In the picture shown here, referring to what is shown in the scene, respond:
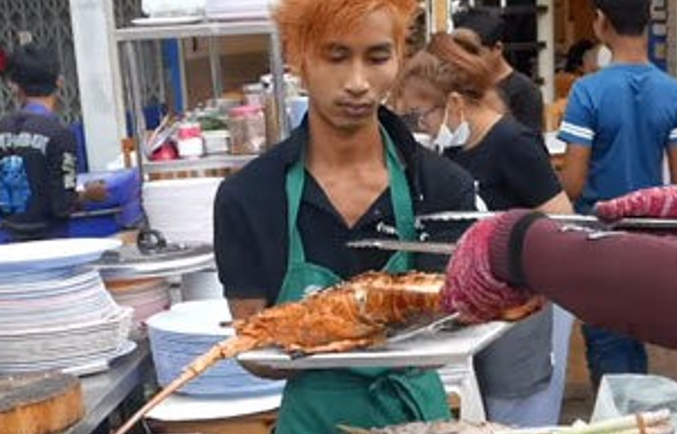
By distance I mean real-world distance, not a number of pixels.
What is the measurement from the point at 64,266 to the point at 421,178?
1.37 metres

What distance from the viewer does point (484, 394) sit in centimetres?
473

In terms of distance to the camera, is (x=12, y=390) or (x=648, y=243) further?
(x=12, y=390)

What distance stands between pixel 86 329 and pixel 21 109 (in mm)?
4081

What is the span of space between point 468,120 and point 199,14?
137 cm

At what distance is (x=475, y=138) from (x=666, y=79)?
5.27 ft

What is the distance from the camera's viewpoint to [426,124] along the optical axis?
17.9ft

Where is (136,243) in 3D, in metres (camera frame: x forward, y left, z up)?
(4.85, 0.94, -0.13)

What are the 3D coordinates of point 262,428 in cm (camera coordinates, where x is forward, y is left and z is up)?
(364, 27, -76)

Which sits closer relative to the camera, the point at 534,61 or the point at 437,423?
the point at 437,423

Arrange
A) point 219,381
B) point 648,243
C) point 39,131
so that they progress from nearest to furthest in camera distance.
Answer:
point 648,243 < point 219,381 < point 39,131

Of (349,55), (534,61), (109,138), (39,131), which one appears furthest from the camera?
(534,61)

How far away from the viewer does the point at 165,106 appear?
9.58 metres

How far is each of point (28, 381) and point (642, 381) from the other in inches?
99.9

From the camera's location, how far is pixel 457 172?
123 inches

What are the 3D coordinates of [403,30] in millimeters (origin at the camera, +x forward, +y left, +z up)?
(3044, -192, 539)

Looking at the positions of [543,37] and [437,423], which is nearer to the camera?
[437,423]

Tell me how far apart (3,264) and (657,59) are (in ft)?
29.4

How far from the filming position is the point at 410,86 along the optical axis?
5.42 m

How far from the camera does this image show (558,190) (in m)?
4.75

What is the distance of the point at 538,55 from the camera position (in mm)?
10494

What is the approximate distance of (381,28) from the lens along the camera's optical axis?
292 centimetres

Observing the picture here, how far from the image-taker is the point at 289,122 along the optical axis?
570cm
